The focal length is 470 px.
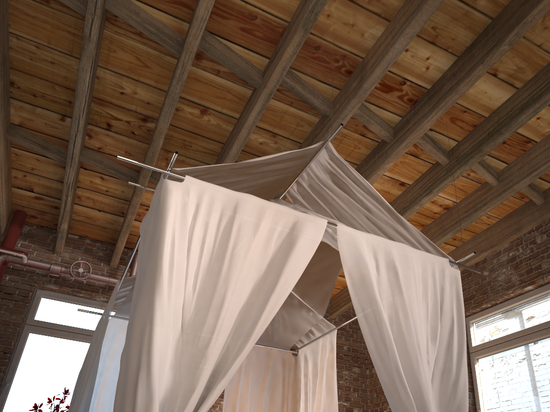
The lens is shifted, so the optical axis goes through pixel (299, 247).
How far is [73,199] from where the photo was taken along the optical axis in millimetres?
4762

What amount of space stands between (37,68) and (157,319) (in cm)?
268

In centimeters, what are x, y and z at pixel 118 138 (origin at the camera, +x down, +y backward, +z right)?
(-94, -411, -156)

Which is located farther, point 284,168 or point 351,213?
point 351,213

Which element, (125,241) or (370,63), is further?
(125,241)

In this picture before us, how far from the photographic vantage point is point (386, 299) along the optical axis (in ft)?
8.37

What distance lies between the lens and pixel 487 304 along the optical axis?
16.1 ft

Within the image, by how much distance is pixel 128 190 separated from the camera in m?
4.71

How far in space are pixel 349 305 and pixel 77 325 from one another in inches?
128

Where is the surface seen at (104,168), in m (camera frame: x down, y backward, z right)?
(-0.71, -4.28, -1.76)

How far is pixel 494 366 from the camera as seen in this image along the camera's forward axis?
4.72 meters

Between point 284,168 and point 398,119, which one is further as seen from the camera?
point 398,119

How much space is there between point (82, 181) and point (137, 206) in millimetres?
647

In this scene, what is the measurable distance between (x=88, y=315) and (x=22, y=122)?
2208 mm

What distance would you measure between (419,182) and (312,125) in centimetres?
119

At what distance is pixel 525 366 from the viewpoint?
4.41 meters

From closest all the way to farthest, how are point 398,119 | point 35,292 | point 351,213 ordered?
1. point 351,213
2. point 398,119
3. point 35,292

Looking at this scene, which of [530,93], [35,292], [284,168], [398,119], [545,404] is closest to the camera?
[284,168]

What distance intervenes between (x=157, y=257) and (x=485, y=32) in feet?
8.53

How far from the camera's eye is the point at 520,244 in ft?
15.4

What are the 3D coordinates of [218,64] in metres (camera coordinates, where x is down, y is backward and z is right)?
(-1.33, -3.44, -0.59)

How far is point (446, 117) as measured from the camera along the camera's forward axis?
3.81 m

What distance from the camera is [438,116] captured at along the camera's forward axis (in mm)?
3458
